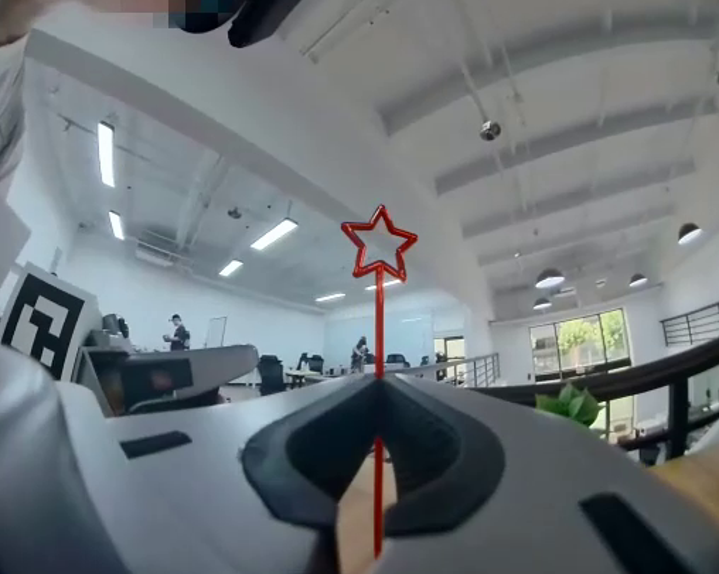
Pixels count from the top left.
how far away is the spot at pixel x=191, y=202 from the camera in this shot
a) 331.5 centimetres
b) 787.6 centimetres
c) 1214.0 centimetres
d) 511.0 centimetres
a

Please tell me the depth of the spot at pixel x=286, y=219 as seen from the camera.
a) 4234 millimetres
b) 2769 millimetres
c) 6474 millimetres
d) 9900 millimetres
b

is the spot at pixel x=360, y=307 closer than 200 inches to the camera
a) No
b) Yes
a

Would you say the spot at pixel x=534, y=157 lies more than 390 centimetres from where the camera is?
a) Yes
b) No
b

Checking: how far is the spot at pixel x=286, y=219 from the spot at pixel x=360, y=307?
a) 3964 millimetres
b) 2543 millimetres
a

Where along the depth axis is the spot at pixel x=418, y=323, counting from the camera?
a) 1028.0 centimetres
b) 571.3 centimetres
b

